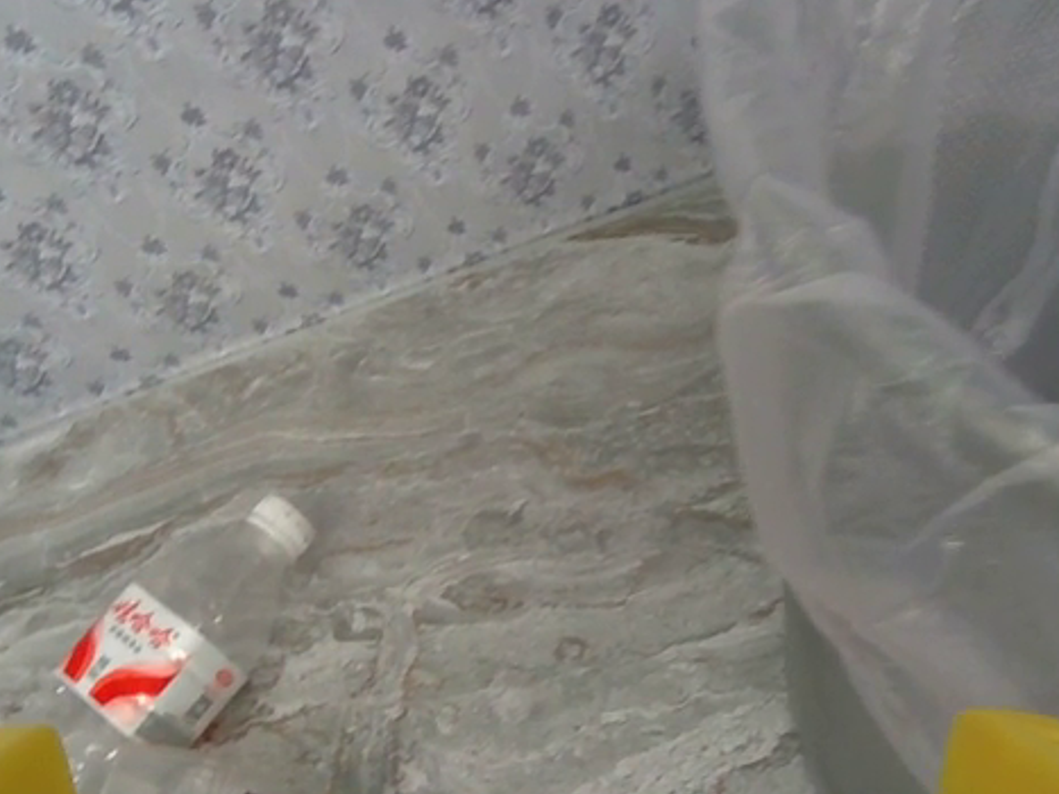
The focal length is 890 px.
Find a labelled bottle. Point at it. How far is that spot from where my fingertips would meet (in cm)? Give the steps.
Where the fingertips would meet: at (507, 760), depth ≈ 9.3 cm
Labelled bottle: at (148, 674), depth ≈ 36.8 cm
Forward = object depth - fingertip depth = 36.8 - 9.3 = 27.5 cm
Right of the fingertips ≈ -14.7 cm
Down from the fingertips ≈ 6.9 cm
Straight-line distance = √(forward² + right² + down²) = √(27.5² + (-14.7)² + 6.9²) = 31.9 cm
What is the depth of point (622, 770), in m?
0.358
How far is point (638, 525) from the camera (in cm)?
42.7
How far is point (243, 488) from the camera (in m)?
0.495
